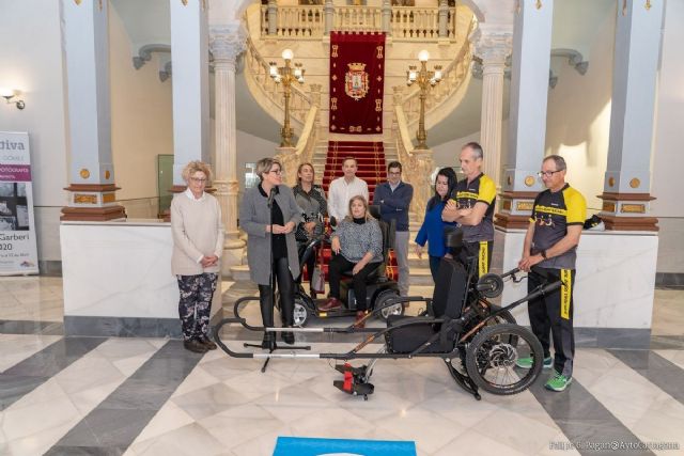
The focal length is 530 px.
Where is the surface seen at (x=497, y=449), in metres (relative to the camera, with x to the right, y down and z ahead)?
(0.97, 1.38, 3.32)

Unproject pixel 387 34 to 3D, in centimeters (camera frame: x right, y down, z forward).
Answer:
(136, -577, 1591)

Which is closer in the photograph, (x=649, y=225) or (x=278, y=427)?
(x=278, y=427)

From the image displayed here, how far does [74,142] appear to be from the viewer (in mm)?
5461

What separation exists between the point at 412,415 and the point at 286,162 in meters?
7.40

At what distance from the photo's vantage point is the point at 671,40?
8.12 metres

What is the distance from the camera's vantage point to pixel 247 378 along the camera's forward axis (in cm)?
437

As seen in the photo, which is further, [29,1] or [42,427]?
[29,1]

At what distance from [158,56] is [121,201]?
3.45 metres

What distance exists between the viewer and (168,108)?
12406 millimetres

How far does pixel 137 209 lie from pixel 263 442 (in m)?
8.76

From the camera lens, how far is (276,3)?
16.0 m

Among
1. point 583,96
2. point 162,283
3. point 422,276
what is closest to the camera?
point 162,283

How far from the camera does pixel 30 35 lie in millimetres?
8648

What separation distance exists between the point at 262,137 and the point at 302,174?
9.00 meters

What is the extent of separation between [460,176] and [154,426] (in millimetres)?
13480

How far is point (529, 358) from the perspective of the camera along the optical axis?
4.71m

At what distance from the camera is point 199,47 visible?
17.8 feet

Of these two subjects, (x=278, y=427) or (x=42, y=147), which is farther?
(x=42, y=147)

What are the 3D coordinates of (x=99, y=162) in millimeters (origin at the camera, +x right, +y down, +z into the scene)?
(-2490, -671, 5484)

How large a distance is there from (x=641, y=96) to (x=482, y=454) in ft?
12.8

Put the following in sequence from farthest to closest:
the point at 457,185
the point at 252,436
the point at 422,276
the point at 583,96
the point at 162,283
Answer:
1. the point at 583,96
2. the point at 422,276
3. the point at 162,283
4. the point at 457,185
5. the point at 252,436

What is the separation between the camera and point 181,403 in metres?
3.91
